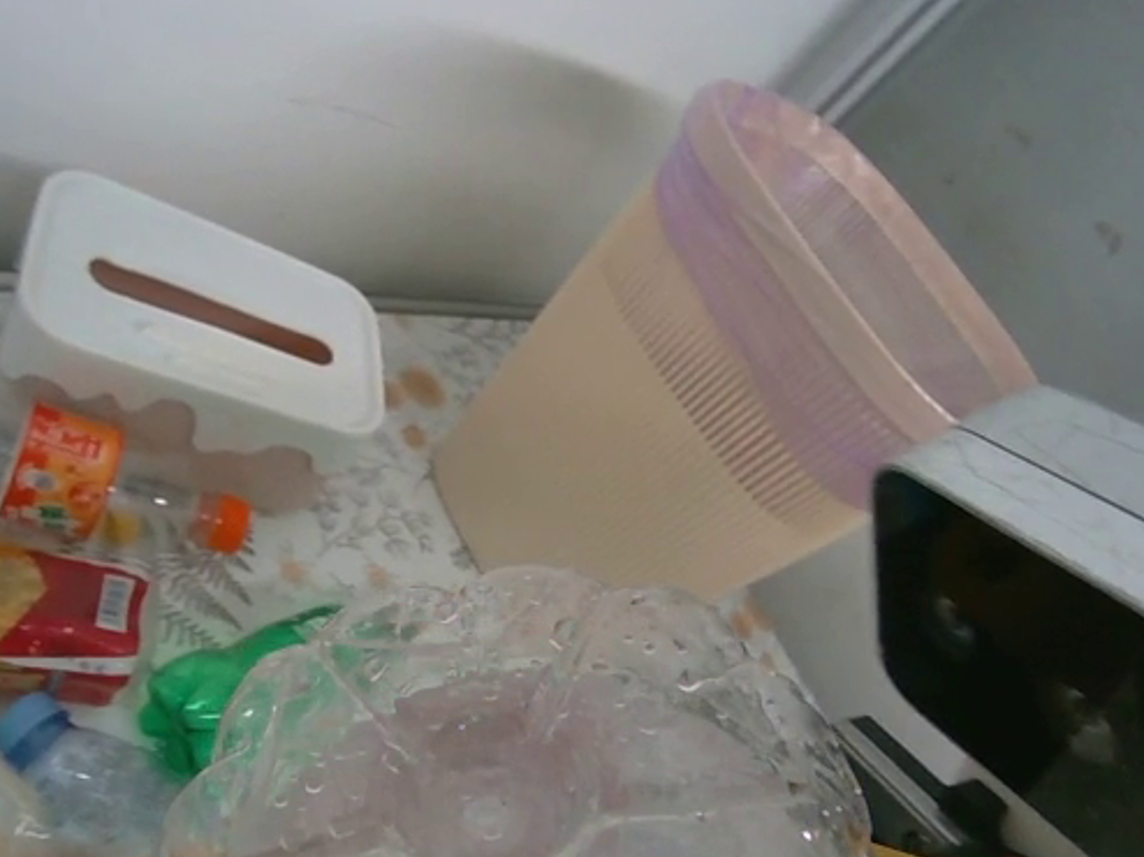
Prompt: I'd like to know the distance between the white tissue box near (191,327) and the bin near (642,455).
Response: 9.8 inches

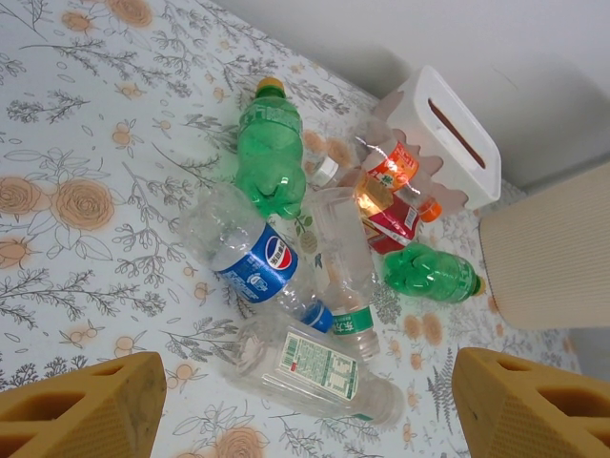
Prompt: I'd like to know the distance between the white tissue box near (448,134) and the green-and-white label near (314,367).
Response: 13.8 inches

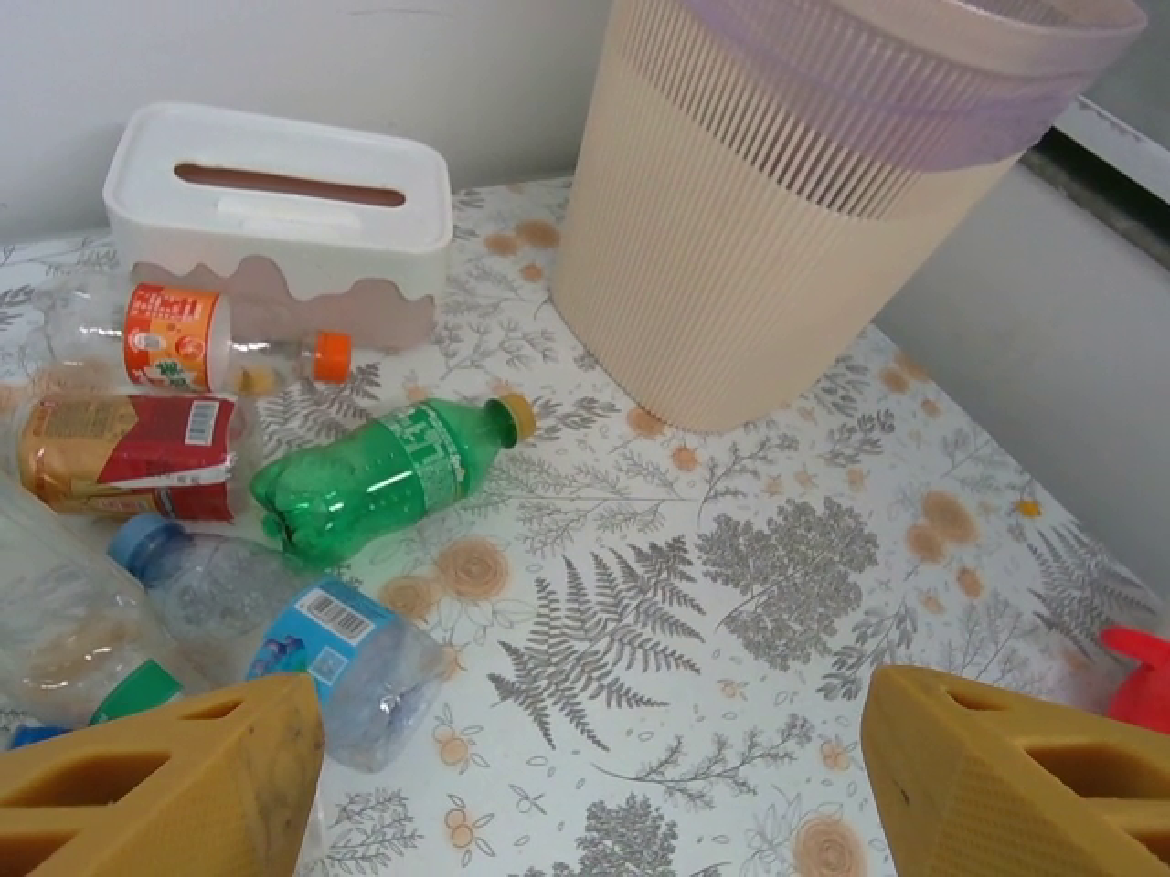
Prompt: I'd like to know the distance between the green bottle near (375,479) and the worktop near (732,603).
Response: 8.9 inches

